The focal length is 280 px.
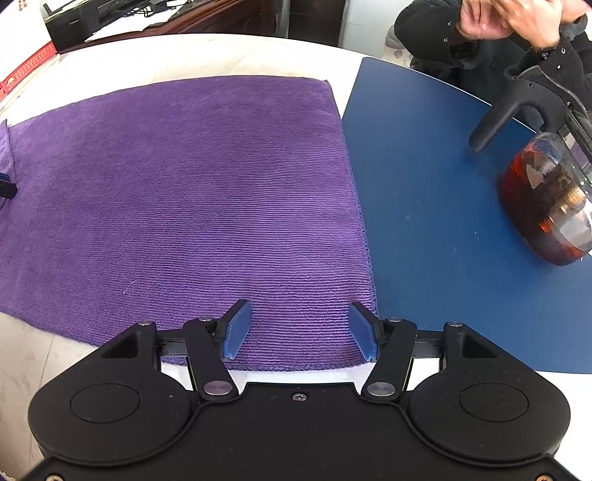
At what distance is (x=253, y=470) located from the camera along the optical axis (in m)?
0.036

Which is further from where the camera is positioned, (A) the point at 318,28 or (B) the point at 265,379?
(A) the point at 318,28

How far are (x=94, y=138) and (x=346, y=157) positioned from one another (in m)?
0.273

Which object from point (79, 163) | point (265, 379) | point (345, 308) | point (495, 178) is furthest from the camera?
point (495, 178)

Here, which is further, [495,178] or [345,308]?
[495,178]

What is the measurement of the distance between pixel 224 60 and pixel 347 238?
1.001 feet

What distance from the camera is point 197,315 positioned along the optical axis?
0.161 meters

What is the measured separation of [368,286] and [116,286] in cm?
17.5

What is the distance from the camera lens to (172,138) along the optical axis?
0.229 metres

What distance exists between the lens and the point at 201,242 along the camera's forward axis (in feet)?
0.603

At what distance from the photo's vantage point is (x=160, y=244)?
181 mm

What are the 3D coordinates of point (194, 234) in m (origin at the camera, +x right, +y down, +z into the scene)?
(-0.075, -0.008, 0.186)

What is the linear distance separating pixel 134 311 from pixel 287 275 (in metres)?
0.107

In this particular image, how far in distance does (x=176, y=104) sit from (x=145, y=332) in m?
0.268

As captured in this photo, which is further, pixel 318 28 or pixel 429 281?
pixel 318 28

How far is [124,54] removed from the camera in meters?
0.338

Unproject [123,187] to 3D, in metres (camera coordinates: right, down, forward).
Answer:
(-0.152, -0.050, 0.201)

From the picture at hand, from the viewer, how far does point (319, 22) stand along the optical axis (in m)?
1.152

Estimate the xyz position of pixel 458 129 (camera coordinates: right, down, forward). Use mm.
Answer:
(192, -141, 274)

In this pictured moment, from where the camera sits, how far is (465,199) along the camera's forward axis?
22.2cm

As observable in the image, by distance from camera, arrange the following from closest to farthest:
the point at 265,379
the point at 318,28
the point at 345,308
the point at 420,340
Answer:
the point at 420,340 < the point at 265,379 < the point at 345,308 < the point at 318,28

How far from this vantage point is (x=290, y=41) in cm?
34.8

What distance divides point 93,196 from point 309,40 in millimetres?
1588
